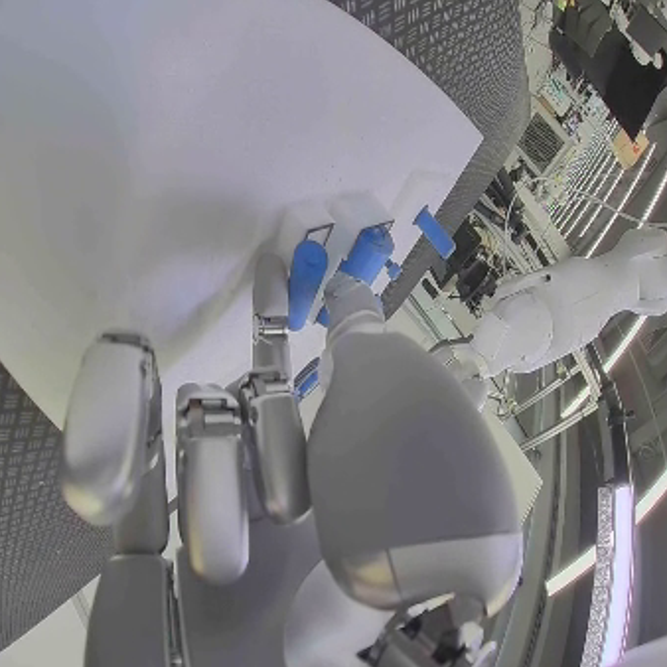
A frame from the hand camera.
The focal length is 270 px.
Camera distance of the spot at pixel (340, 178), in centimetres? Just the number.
12.3
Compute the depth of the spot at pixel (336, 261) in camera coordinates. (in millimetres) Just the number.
145
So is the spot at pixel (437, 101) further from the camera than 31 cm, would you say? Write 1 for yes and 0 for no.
0
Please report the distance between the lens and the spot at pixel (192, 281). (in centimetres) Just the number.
9.3
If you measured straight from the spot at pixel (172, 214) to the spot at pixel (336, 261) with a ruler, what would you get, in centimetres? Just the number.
9.2
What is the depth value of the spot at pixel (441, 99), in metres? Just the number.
0.140
